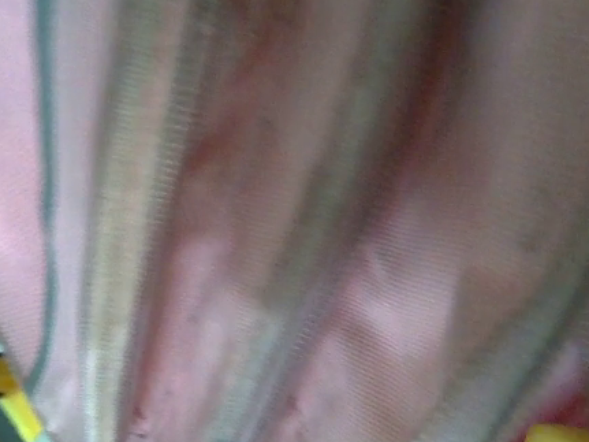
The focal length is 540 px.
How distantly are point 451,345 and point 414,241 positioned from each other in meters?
0.019

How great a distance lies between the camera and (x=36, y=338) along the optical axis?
18.1cm

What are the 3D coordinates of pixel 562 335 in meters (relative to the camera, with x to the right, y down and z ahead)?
(0.040, 0.017, 0.084)

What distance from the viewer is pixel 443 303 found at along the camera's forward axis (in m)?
0.094

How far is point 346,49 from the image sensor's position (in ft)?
0.306

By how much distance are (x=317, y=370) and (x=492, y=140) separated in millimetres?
60

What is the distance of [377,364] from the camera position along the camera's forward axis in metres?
0.105

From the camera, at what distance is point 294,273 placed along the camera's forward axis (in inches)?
4.18

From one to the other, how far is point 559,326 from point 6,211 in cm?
17.3

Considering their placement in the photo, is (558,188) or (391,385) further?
(391,385)

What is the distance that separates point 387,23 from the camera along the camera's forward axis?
9.0 cm

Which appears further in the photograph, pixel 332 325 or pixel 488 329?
pixel 332 325

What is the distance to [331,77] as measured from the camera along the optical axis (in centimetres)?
9.5

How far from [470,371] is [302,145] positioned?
4.8cm

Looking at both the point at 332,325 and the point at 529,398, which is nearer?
the point at 529,398

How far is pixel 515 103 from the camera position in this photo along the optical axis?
0.084m

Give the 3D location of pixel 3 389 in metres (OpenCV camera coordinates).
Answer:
(-0.162, 0.094, 0.282)

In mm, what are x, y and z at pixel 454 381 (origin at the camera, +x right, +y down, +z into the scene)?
(26, 26, 90)

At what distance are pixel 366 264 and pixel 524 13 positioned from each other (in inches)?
1.91

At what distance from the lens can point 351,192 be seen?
98 millimetres
